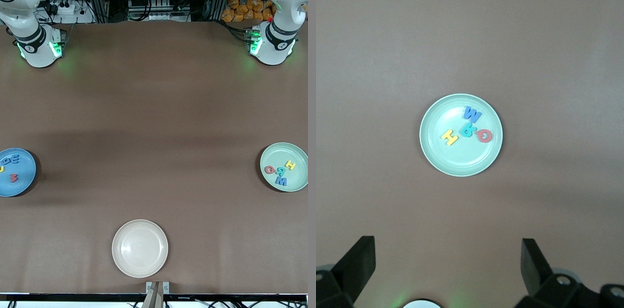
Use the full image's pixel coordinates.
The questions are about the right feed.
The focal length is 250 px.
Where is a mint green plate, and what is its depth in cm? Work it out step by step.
Pixel: (449, 161)
Opposite edges: (424, 116), (498, 154)
Size in pixels = √((498 − 424)² + (154 − 116)²) = 83 px
Actual size ≈ 19.9 cm
Distance = focal length × actual size ÷ size in pixels = 250 × 19.9 ÷ 83 = 59.9 cm
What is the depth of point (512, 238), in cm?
66.4
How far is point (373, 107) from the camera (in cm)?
61.9
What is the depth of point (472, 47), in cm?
58.3
